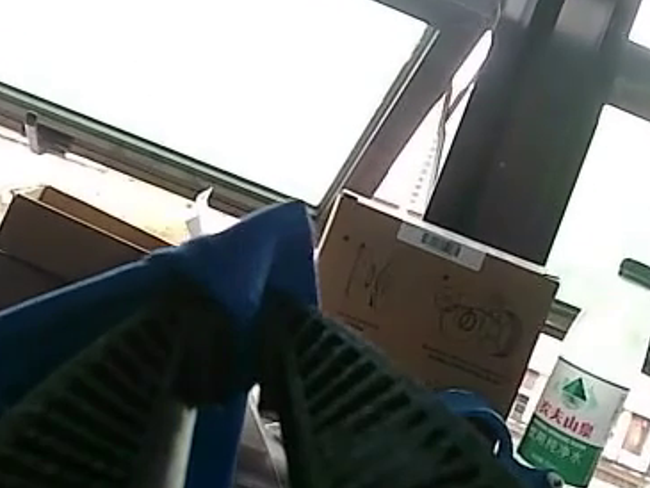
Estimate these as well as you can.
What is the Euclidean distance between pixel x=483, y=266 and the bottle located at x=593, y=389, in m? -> Taking depth into account, pixel x=483, y=266 and the bottle located at x=593, y=389 are 0.143 meters apart.
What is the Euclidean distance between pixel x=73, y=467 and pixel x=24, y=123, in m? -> Taking depth into account, pixel x=73, y=467 and pixel x=24, y=123 are 0.977 meters apart.
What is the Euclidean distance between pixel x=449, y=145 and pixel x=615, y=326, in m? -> Taking depth into account, pixel x=449, y=145 and pixel x=615, y=326 are 0.229 meters apart.
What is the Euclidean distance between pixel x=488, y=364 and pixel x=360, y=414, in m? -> Taking depth into account, pixel x=488, y=364 and pixel x=360, y=414 are 0.617 meters apart.
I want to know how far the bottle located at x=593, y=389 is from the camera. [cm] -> The distance from the camera to the bottle located at x=593, y=389 is 72.0 centimeters.
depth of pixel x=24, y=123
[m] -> Pixel x=24, y=123 lies at roughly 0.987 meters from the camera.
